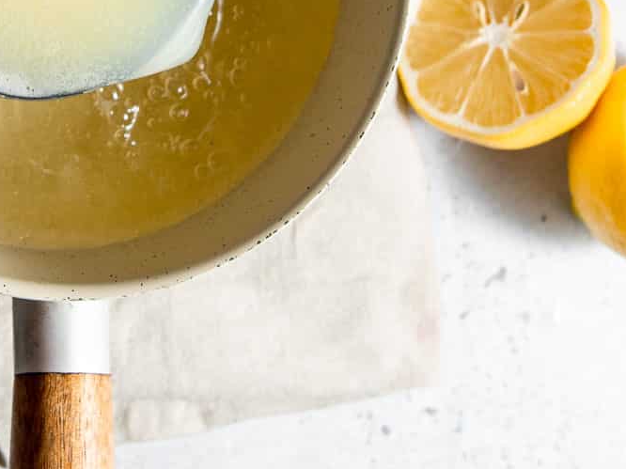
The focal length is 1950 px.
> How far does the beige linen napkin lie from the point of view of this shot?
55.5 cm
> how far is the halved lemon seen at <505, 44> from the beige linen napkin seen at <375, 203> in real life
5.8 cm
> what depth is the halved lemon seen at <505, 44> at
55.1 cm
